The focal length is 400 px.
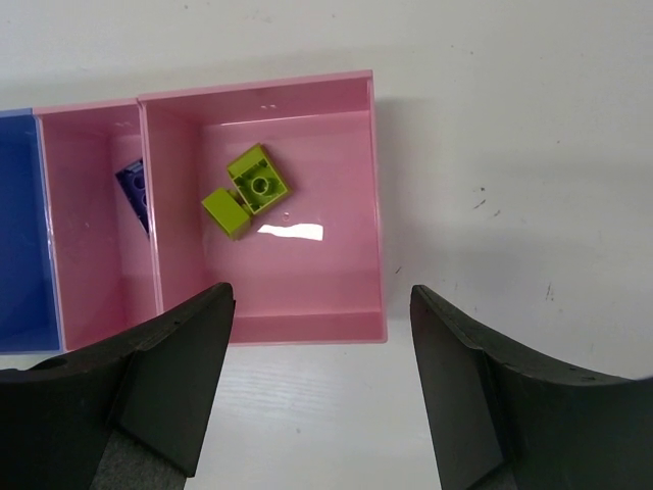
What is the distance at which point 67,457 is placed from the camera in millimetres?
63

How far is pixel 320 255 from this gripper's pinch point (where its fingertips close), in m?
0.171

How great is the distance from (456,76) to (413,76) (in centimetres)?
3.2

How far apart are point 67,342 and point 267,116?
0.709ft

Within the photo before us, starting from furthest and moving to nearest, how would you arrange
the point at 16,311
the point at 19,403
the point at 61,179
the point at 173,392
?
the point at 16,311 > the point at 61,179 > the point at 173,392 > the point at 19,403

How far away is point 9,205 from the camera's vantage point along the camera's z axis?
31.8 cm

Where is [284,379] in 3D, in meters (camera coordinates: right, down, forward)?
(-0.043, 0.115, 0.334)

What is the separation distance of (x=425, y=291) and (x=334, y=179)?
0.195 metres

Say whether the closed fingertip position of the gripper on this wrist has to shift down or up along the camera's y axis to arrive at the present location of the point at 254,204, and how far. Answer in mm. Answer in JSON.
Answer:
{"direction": "up", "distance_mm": 47}

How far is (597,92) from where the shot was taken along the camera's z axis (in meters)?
0.294

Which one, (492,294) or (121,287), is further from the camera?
(121,287)

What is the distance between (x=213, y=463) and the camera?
347mm

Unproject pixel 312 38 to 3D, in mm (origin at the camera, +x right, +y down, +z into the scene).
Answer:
(-18, -159, 311)

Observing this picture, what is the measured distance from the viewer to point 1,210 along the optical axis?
310mm

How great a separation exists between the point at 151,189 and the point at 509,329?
28.1 centimetres

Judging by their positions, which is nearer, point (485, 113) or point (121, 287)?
point (485, 113)

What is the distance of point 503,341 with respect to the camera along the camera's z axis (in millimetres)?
92

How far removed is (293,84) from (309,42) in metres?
0.090

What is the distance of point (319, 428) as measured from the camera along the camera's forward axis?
0.335 m

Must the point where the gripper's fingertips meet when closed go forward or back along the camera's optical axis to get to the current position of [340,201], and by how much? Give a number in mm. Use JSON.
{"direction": "forward", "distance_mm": 167}

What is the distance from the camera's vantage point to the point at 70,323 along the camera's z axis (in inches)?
10.97

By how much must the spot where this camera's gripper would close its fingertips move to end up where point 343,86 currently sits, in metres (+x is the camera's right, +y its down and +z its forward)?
(0.011, -0.118, 0.104)

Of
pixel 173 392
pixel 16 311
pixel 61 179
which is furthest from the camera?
pixel 16 311

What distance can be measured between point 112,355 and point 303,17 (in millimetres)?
304

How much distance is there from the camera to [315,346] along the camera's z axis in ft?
1.081

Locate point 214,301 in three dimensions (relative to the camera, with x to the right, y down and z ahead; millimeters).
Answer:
(-39, 19, 129)

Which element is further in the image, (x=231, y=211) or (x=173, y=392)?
(x=231, y=211)
